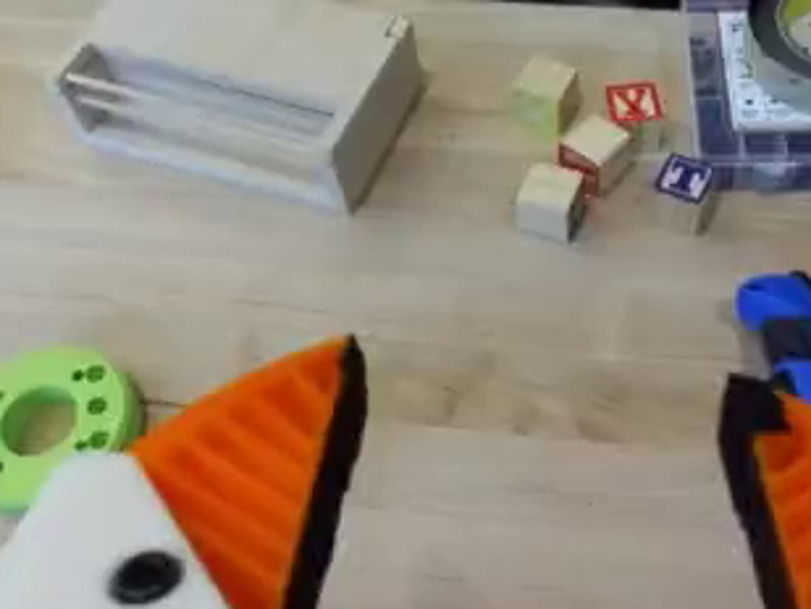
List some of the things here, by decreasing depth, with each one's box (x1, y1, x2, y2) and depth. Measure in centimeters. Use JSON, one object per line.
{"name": "small wooden block", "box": [509, 55, 580, 139], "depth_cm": 56.3}
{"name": "small wooden block", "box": [606, 81, 667, 150], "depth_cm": 55.6}
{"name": "small wooden block", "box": [559, 116, 638, 194], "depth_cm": 54.0}
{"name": "small wooden block", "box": [654, 155, 719, 234], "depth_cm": 52.4}
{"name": "small wooden block", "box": [514, 163, 591, 244], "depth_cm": 52.3}

